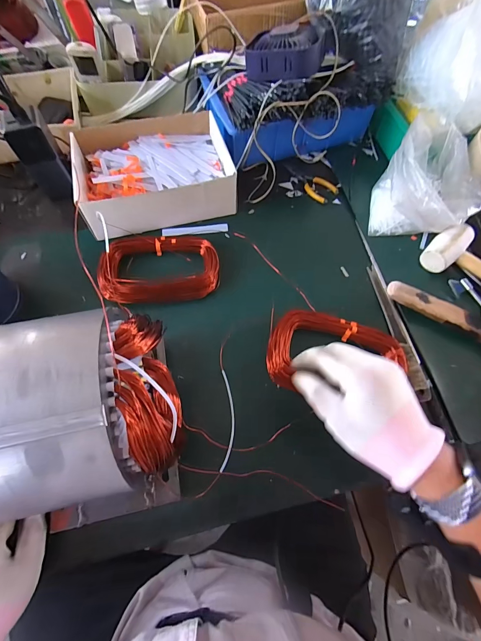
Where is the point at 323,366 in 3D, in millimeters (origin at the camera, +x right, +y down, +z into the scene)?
(74, 41, 279)

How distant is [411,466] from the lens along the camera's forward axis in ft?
0.79

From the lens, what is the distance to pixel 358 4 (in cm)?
48.9

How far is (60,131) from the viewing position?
556 millimetres

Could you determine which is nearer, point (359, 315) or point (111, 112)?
point (359, 315)

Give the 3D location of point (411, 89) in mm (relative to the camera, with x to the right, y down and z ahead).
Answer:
(298, -401, 541)

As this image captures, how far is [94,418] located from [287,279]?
0.35 meters

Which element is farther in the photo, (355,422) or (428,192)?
(428,192)

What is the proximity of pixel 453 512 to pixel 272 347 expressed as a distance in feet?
0.82

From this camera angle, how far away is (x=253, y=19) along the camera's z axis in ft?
1.92

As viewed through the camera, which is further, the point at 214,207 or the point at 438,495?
the point at 214,207

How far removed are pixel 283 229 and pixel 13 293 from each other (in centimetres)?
42.5

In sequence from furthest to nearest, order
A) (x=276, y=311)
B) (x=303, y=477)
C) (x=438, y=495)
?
(x=276, y=311) > (x=303, y=477) > (x=438, y=495)

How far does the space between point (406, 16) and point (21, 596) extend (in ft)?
3.00

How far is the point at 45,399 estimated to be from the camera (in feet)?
0.67

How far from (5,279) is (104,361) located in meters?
0.33

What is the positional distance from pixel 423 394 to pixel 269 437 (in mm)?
212

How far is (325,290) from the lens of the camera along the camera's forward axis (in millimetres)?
478

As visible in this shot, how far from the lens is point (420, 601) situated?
2.092ft

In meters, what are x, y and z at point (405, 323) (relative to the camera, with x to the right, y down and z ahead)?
(0.241, 0.004, 0.455)

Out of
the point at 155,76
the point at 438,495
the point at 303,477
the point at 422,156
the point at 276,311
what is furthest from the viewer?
the point at 155,76

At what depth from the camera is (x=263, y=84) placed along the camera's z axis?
51.4 centimetres

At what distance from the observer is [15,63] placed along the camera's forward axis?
66.2 cm
